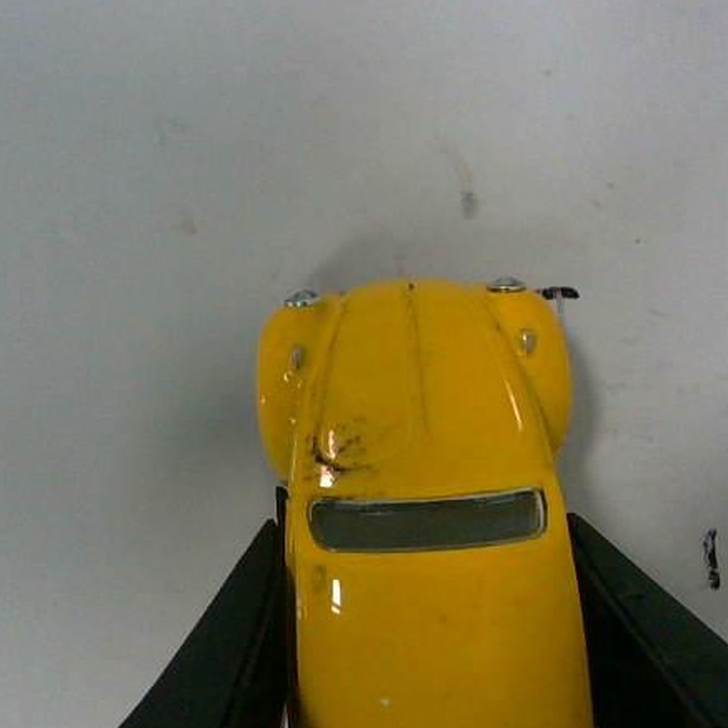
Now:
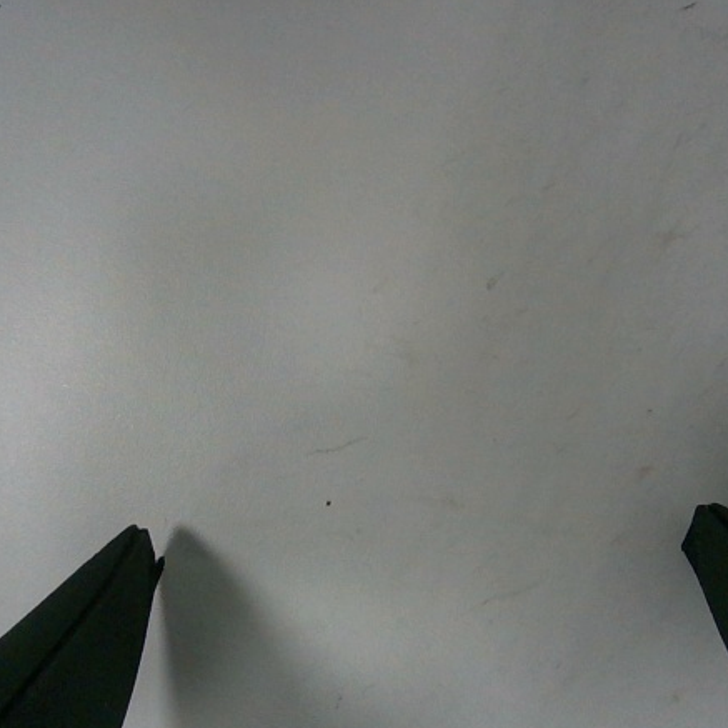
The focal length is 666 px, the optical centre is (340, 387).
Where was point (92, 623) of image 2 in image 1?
on the gripper
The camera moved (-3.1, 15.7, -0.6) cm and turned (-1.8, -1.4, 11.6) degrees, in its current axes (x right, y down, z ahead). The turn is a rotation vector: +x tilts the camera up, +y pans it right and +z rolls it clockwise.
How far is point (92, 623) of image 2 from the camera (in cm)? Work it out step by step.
Same point in image 1: it moves with the camera, so can't triangulate
Estimated depth ~ 7.8 cm
